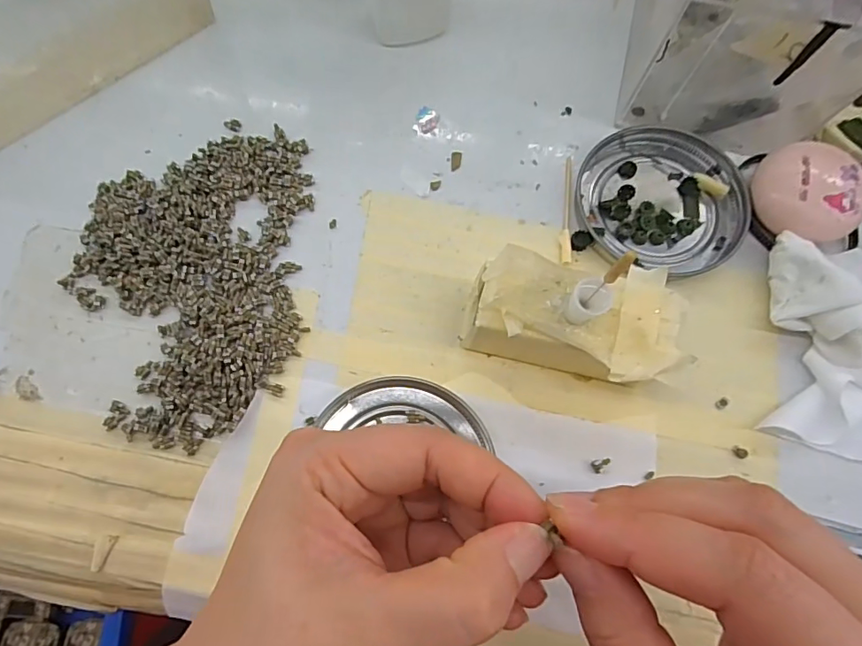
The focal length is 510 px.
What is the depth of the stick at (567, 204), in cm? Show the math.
Edges: (566, 158), (565, 264)
True size ≈ 5.2 cm
Size in pixels = sqrt((566 - 565)^2 + (264 - 158)^2) = 106 px
Depth = focal length * true size / size in pixels = 510 * 5.2 / 106 = 25.0 cm
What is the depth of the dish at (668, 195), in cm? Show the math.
Edges: (573, 204), (751, 205)
True size ≈ 8.7 cm
Size in pixels = sqrt((751 - 573)^2 + (205 - 204)^2) = 178 px
Depth = focal length * true size / size in pixels = 510 * 8.7 / 178 = 24.9 cm
